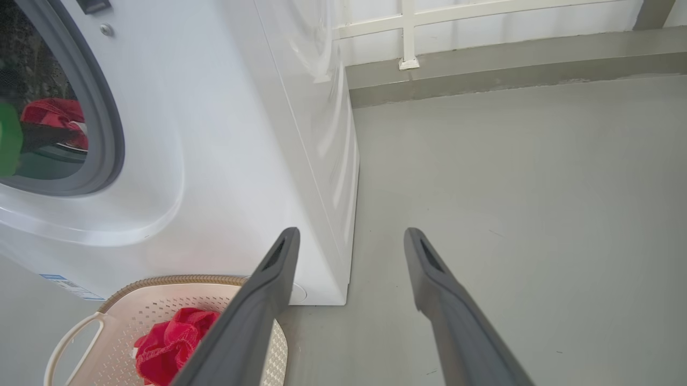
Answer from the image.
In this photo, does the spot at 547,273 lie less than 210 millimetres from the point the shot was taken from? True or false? False
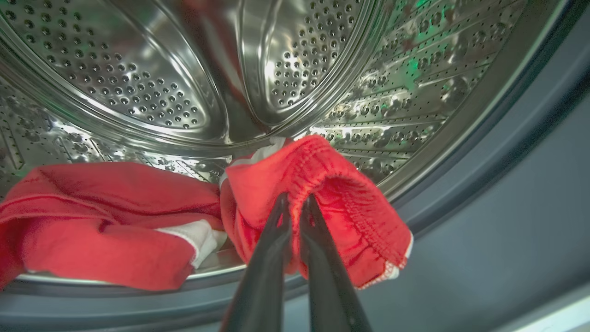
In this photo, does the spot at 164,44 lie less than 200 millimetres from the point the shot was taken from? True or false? False
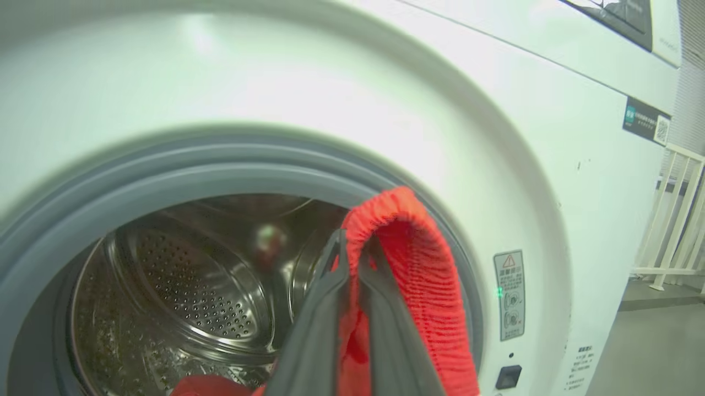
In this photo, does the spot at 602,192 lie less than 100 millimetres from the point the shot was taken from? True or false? False
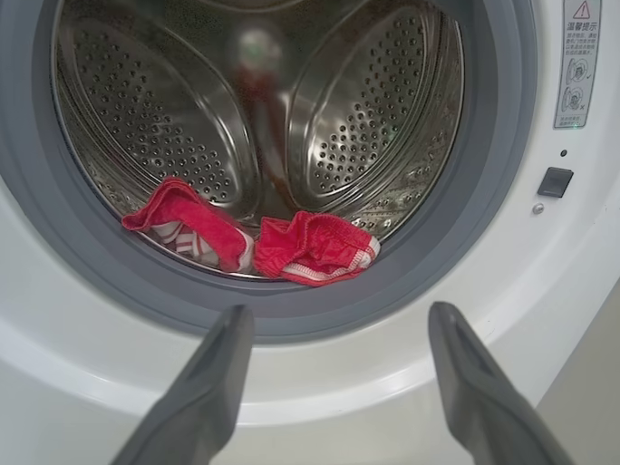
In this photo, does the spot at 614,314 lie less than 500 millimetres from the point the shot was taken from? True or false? False
